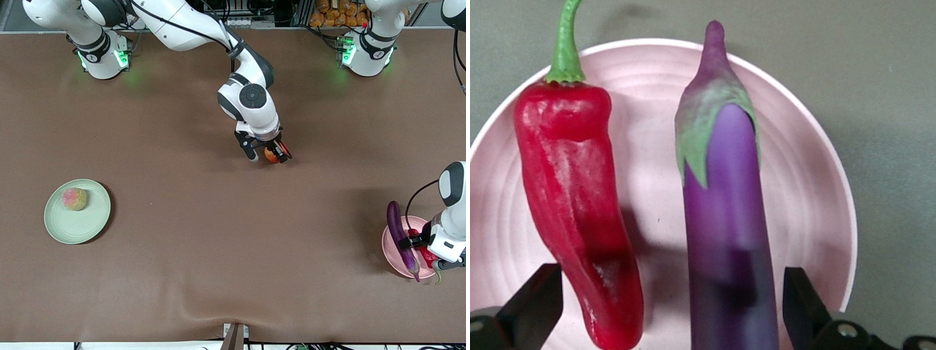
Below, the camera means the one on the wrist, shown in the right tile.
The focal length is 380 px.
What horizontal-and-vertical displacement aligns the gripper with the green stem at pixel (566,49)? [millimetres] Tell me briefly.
Go 47 millimetres to the left and 104 millimetres up.
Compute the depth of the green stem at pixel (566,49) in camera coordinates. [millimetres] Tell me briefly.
Depth: 165 millimetres.
